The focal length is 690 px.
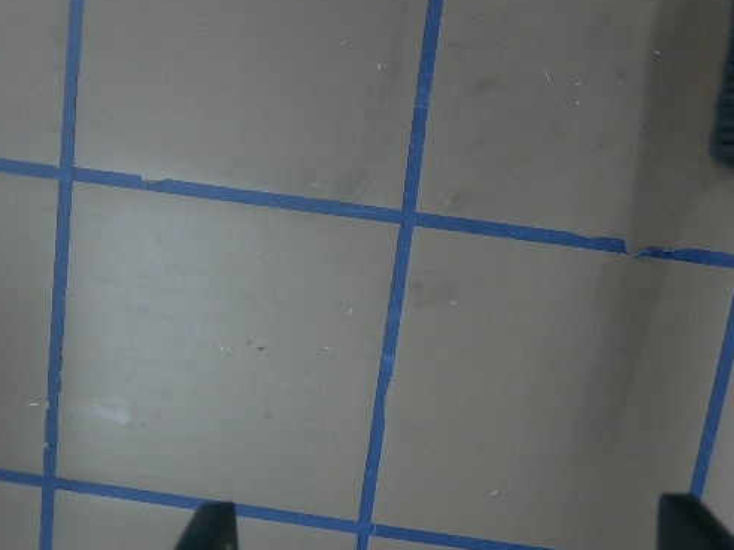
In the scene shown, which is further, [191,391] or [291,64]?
[191,391]

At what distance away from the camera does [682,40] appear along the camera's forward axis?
44.8 centimetres

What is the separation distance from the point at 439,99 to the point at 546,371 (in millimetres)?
208

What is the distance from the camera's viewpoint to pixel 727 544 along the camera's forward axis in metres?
0.121

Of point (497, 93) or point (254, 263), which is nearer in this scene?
point (497, 93)

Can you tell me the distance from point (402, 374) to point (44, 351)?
26.7cm

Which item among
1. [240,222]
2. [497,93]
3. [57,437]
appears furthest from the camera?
[57,437]

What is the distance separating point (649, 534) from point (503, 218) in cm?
26.3

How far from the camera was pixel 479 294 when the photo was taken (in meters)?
0.490

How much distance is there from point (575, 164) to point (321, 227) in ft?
0.592

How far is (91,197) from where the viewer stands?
49.9 cm

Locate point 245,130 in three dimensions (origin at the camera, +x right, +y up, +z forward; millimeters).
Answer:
(-84, 100, 481)

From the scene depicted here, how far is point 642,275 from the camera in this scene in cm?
47.8

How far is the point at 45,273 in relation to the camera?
0.512m

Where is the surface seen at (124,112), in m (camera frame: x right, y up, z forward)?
(-0.168, 0.113, 0.486)

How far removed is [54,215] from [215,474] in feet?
0.737

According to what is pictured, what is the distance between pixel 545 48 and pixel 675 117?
0.325 feet

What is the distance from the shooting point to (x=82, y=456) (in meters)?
0.537

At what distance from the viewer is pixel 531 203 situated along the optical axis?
47.5cm

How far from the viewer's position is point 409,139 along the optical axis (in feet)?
1.554

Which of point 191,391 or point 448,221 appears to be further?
point 191,391

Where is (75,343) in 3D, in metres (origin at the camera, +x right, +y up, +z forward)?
(-0.216, -0.051, 0.520)

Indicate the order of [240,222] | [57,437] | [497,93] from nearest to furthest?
[497,93] → [240,222] → [57,437]
